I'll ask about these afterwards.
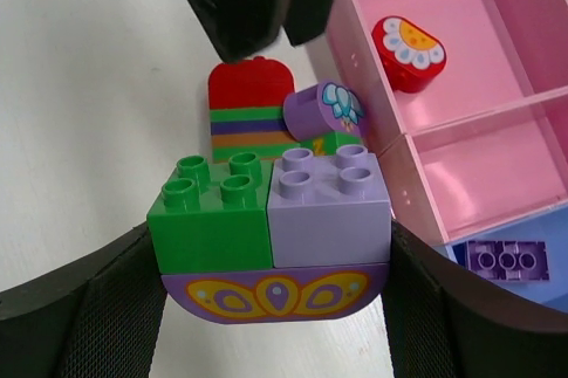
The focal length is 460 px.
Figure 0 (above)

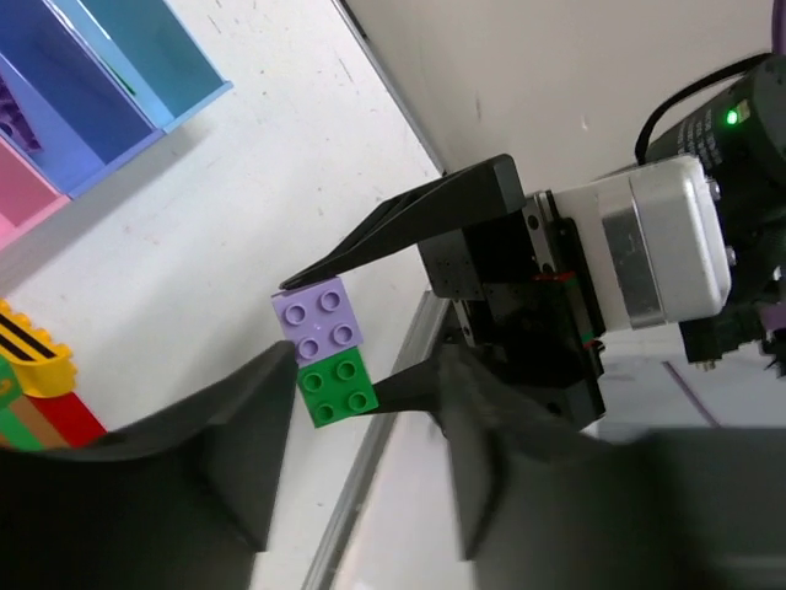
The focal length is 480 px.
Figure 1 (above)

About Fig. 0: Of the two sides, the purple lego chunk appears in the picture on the right.
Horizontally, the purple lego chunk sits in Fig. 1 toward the left.
